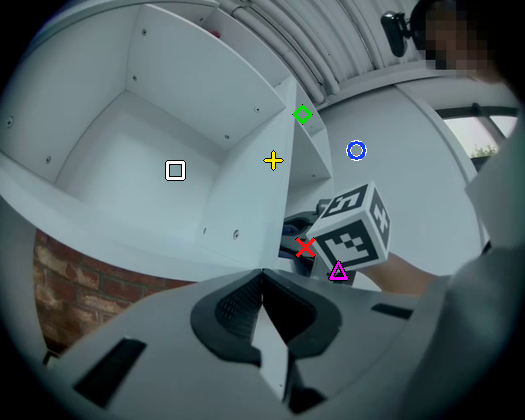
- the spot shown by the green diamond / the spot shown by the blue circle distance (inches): 20.0
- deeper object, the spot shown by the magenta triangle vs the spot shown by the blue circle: spot shown by the blue circle
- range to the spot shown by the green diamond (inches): 18.4
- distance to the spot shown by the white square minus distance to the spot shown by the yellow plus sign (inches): 3.4
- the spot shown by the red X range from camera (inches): 6.3
